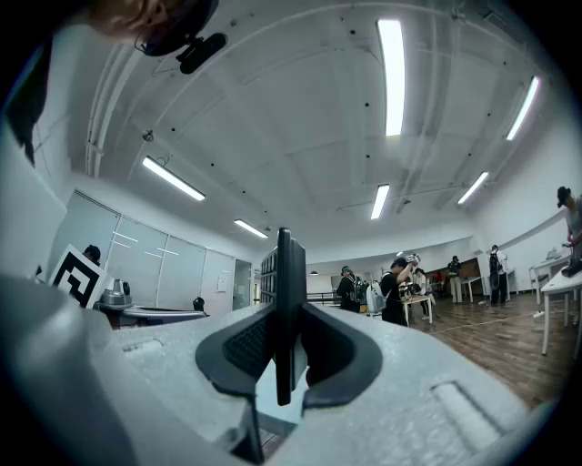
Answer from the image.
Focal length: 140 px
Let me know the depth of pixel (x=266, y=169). Maybe 2.65 m.
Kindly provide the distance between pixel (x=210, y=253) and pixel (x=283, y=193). Around 2.47 m, point to point.
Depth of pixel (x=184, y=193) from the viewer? Estimated at 2.73 m.
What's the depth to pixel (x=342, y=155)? Close to 2.30 m.
